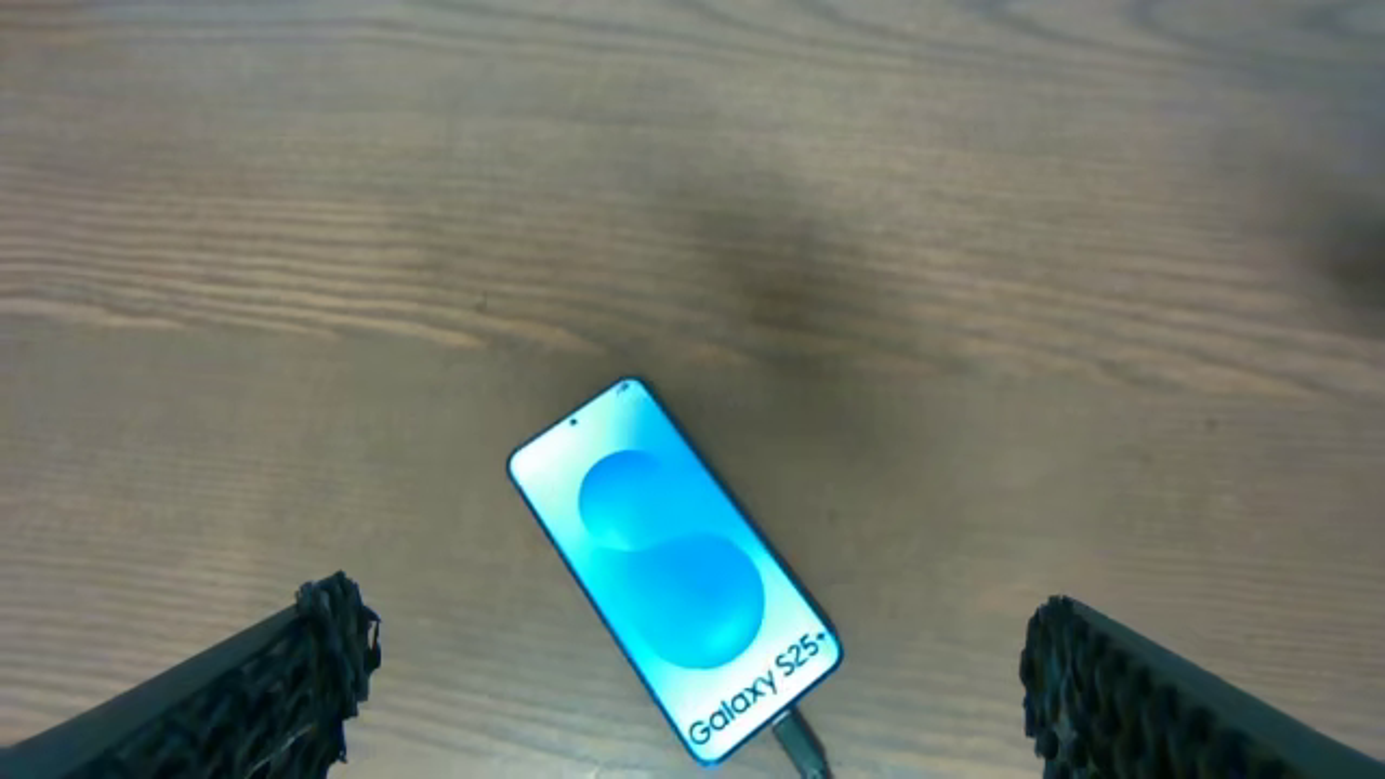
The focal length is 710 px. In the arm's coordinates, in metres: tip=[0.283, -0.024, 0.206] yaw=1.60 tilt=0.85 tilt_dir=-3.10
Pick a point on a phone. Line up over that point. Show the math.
Phone: pixel (719, 626)
Where the gripper would land: (697, 669)
Offset right in the image ~ 0.008 m
Offset up in the image ~ 0.017 m
Image right, in the arm's axes = (cos(yaw), sin(yaw)) = (cos(1.60), sin(1.60)) = (-0.029, 1.000)
Image up, in the arm's axes = (-sin(yaw), cos(yaw)) = (-1.000, -0.029)
Move = offset right * image right + offset up * image up = 0.008 * (-0.029, 1.000) + 0.017 * (-1.000, -0.029) = (-0.017, 0.008) m
New position = tip + move = (0.283, -0.024) + (-0.017, 0.008) = (0.266, -0.016) m
Distance to move = sqrt((-0.017)**2 + 0.008**2) = 0.019 m
Lined up before moving (within 0.02 m)? 0.019 < 0.02, so yes
